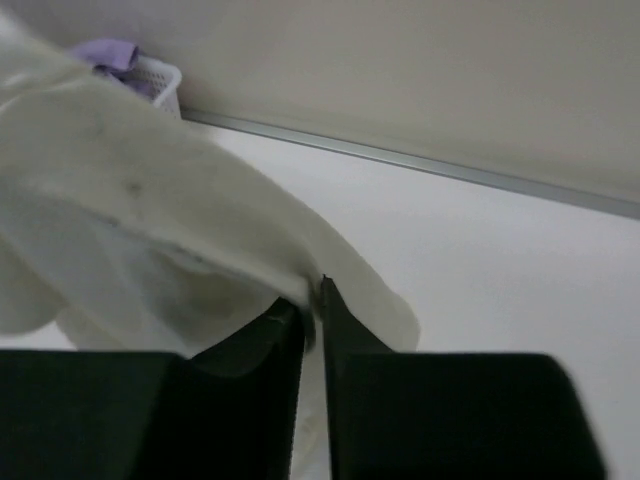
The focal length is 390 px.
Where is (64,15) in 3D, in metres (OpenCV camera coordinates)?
(-0.437, -0.367, 0.642)

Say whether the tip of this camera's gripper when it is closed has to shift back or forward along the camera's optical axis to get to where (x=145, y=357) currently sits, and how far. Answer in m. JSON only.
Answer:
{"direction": "back", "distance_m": 0.115}

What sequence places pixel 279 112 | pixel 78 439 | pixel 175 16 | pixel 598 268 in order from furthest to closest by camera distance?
pixel 279 112, pixel 175 16, pixel 598 268, pixel 78 439

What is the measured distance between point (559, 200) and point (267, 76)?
44.8cm

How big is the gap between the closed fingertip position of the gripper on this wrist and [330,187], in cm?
44.2

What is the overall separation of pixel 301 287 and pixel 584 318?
43.8 centimetres

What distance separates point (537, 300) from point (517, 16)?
1.003 ft

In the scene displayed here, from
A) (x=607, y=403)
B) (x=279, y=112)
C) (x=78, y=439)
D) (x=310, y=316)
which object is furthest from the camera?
(x=279, y=112)

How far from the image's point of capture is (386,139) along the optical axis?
59.5 cm

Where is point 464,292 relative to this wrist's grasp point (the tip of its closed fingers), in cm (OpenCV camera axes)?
(16.9, 4.8, 32.3)

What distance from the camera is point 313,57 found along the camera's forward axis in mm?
517

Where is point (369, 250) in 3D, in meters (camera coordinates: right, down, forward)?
(0.053, 0.017, 0.518)

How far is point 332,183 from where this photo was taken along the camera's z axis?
1.923 ft

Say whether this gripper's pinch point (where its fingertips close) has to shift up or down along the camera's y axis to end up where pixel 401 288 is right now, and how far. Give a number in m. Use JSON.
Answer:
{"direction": "down", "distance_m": 0.044}

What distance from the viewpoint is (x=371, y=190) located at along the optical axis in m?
0.571

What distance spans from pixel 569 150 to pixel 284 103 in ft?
1.333

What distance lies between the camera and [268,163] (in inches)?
24.49

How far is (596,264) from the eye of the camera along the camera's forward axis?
470 millimetres

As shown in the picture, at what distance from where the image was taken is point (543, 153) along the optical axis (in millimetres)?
503

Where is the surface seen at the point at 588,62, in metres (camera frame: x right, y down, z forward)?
(0.260, -0.175, 0.389)

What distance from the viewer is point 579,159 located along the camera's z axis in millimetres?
489

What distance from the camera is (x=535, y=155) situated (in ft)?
1.679

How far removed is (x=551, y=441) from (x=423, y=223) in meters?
0.514

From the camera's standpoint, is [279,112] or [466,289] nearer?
[466,289]

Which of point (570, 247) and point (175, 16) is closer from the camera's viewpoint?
point (570, 247)

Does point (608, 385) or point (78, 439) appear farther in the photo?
point (608, 385)

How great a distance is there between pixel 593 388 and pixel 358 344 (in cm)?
43.4
